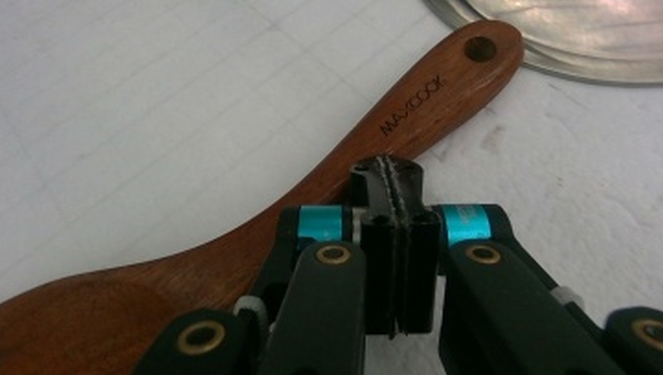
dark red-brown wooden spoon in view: YES.
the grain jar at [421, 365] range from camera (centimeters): Not found.
